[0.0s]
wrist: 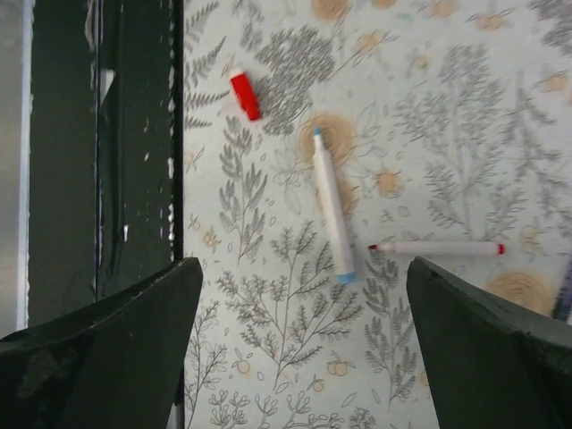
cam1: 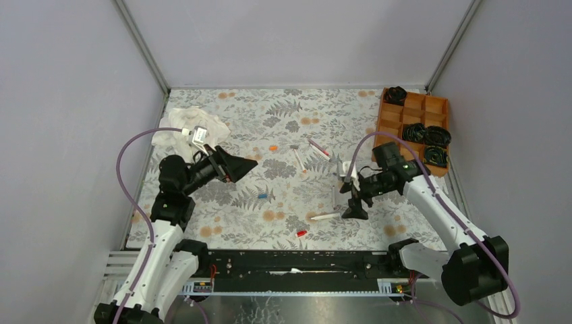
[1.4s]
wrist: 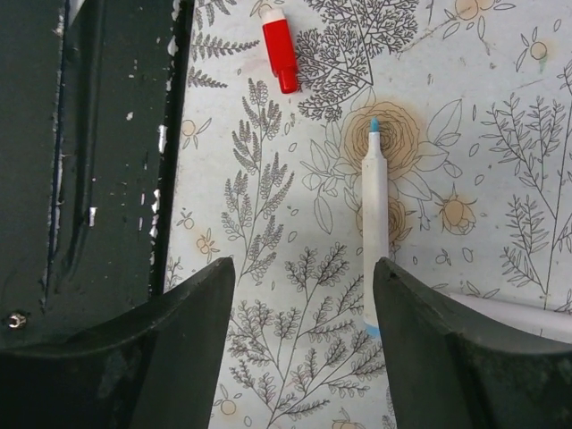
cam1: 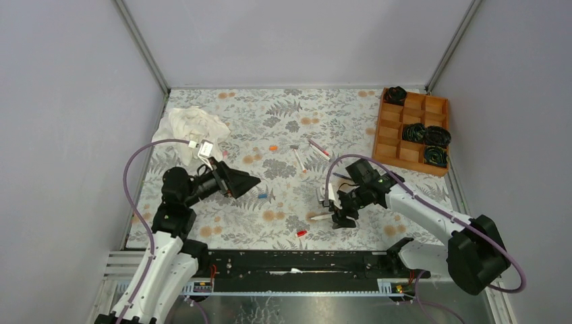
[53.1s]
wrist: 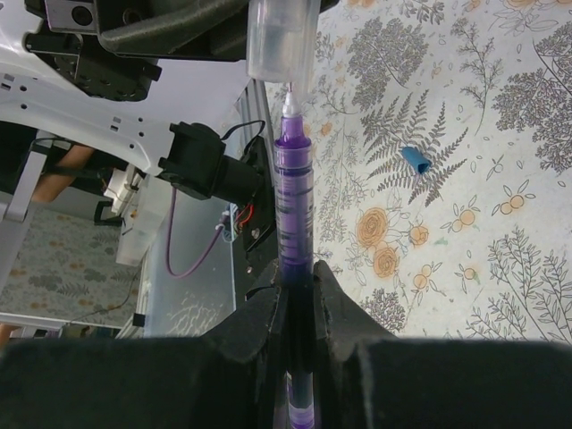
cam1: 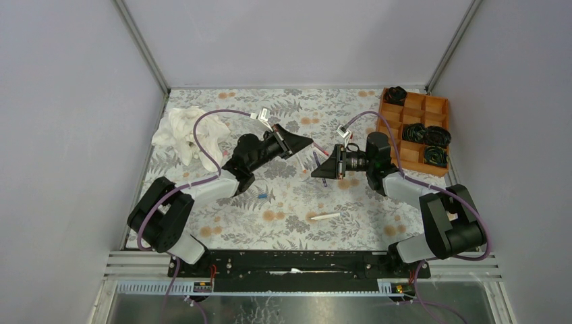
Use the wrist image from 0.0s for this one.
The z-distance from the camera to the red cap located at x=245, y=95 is 11.1 in.
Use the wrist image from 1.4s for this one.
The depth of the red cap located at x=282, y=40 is 7.5 in.
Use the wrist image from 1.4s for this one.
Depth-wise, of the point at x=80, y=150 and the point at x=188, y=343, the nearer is the point at x=188, y=343.
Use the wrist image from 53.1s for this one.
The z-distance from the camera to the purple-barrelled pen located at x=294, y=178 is 3.8 in.
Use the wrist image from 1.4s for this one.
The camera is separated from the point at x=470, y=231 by 7.8 in.
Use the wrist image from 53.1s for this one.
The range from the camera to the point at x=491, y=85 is 11.9 in.
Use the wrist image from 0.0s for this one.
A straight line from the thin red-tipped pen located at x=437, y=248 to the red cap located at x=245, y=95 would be 6.8 in long.
